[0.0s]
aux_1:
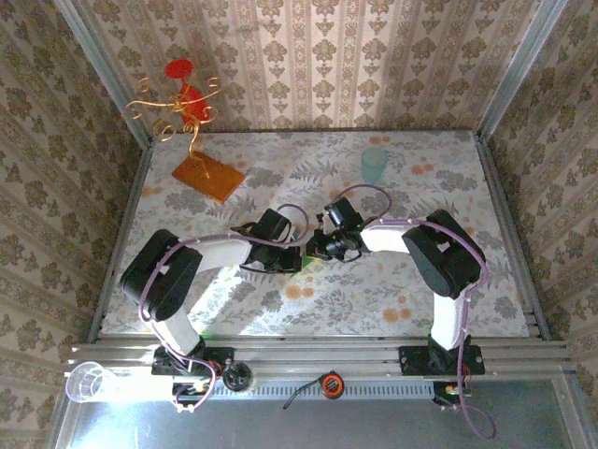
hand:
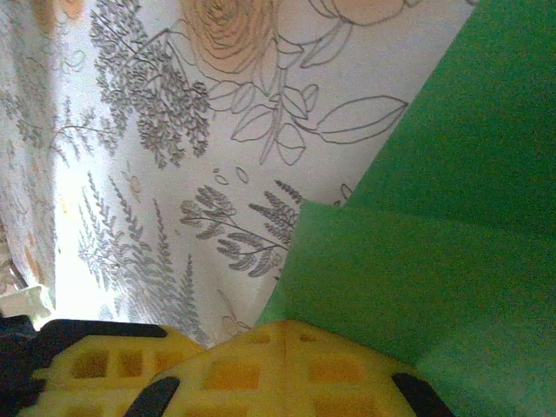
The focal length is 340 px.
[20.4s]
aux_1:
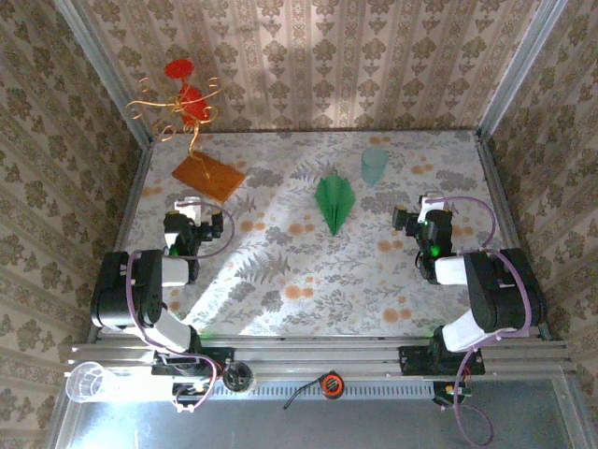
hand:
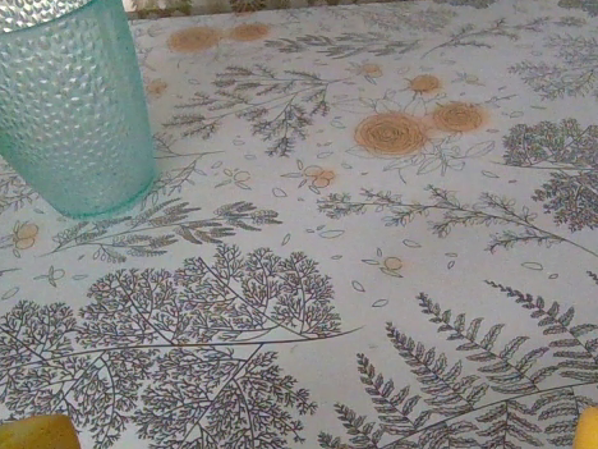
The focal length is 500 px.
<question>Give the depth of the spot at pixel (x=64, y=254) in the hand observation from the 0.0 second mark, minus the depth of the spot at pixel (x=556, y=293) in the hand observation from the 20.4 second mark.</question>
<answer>0.073 metres</answer>
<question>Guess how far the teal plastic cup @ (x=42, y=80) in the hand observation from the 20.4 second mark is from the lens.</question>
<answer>0.188 metres</answer>
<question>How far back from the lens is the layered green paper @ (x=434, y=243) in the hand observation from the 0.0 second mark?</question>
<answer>0.061 metres</answer>
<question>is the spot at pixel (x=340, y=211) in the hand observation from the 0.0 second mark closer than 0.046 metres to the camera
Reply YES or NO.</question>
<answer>NO</answer>
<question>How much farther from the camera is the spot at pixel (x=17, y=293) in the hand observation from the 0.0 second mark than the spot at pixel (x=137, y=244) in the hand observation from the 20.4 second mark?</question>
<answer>0.121 metres</answer>
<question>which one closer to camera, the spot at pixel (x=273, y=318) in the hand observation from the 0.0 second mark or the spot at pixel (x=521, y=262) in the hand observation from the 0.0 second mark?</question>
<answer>The spot at pixel (x=521, y=262) in the hand observation from the 0.0 second mark</answer>
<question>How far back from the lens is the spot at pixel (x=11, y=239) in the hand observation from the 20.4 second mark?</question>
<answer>0.244 metres</answer>
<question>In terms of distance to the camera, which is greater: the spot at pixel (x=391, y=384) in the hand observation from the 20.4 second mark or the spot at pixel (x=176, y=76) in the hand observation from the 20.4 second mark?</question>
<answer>The spot at pixel (x=176, y=76) in the hand observation from the 20.4 second mark</answer>
